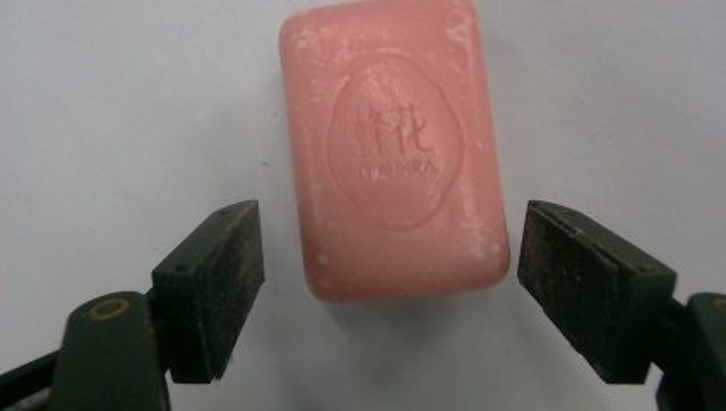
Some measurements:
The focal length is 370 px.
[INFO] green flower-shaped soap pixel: not visible
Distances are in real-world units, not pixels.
[INFO] dist point (367,21) to point (394,283): 6 centimeters
[INFO] point-to-point distance point (541,300)–the pink soap located at (394,149): 5 centimeters
[INFO] direct distance point (610,326)–point (172,305): 8 centimeters
